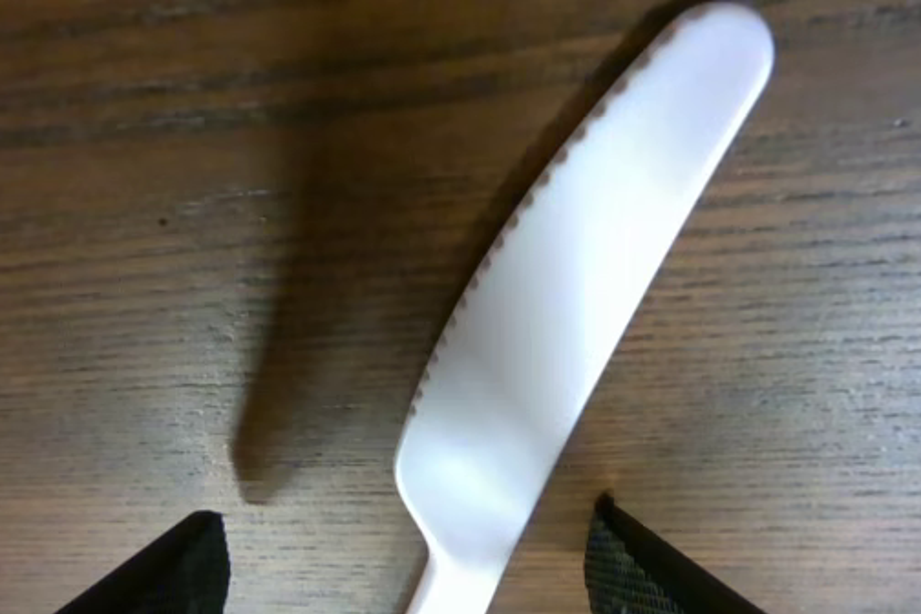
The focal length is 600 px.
> Gripper vs the white knife located at (569, 265) in the camera picture: move up or move down to point straight at it? Reply in plain English.
For the fingers to point right at the white knife located at (569, 265), the wrist-cam view says move up.
> If I wanted my jaws lined up with the white knife located at (569, 265), how far would I slide sideways? Reply in plain English.
The horizontal offset in the image from the tool tip to the white knife located at (569, 265) is 2.0 cm right.
